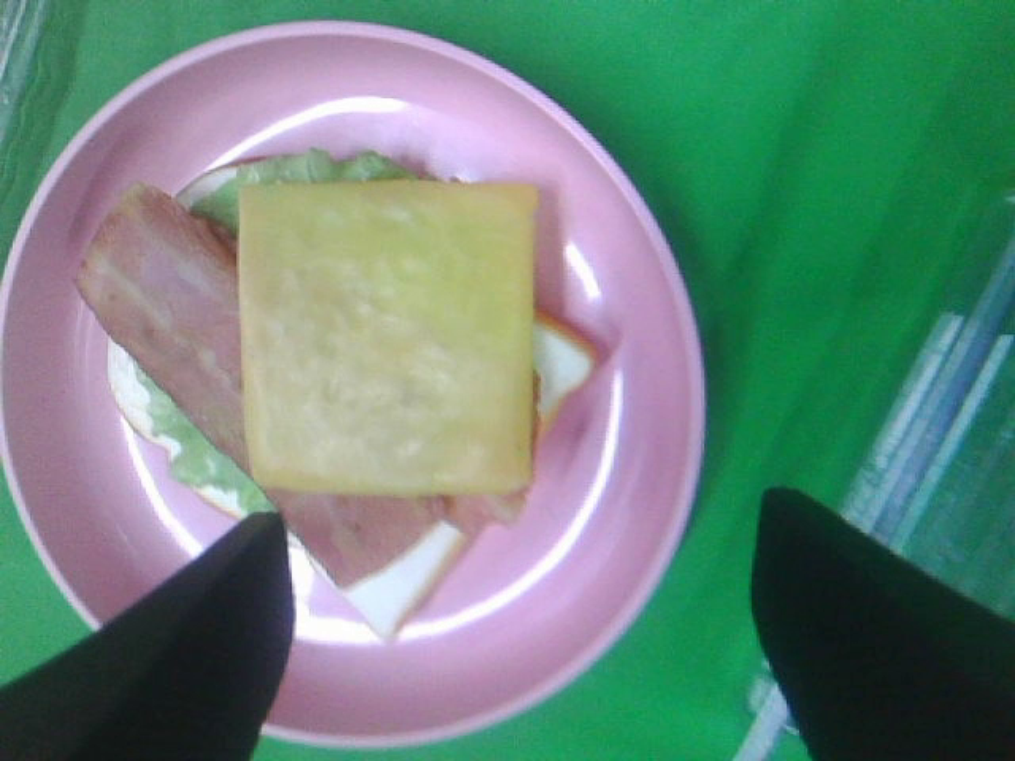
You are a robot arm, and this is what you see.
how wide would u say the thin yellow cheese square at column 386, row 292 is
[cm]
8.1 centimetres.
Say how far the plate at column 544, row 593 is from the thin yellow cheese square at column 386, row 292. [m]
0.104 metres.
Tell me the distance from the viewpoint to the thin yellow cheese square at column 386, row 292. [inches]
8.8 inches.
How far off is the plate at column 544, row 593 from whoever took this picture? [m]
0.244 metres.
